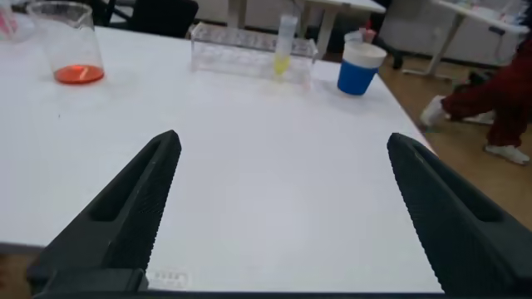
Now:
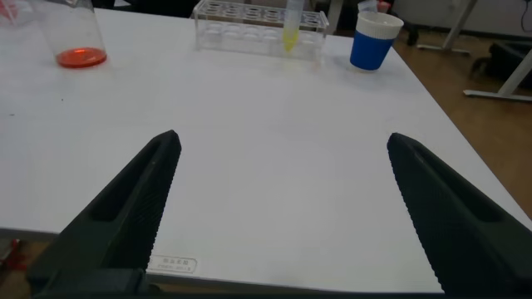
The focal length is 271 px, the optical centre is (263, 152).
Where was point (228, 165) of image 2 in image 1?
[219, 183]
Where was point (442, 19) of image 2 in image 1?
[425, 47]
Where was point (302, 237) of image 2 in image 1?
[289, 254]
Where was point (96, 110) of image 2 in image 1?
[92, 126]
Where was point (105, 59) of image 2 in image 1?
[102, 76]
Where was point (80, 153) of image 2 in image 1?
[75, 168]
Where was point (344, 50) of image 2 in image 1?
[332, 75]
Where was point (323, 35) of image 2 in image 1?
[312, 60]
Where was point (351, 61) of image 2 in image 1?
[338, 86]
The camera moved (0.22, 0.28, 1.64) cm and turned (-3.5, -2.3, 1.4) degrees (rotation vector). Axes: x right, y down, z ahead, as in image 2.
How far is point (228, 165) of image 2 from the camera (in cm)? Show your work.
In image 1: (219, 183)
Lens distortion: small
Without the rotation = (219, 183) rotated by (3.5, 2.3, -1.4) degrees = (231, 167)
Parallax in x = 231 - 228 = 3 px, too small to triangulate
Depth ≈ 30.4 cm
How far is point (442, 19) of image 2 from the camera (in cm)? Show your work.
In image 1: (425, 47)
Lens distortion: small
Without the rotation = (425, 47) rotated by (3.5, 2.3, -1.4) degrees = (442, 20)
Parallax in y = 20 - 19 = 1 px, too small to triangulate
Depth ≈ 308.7 cm
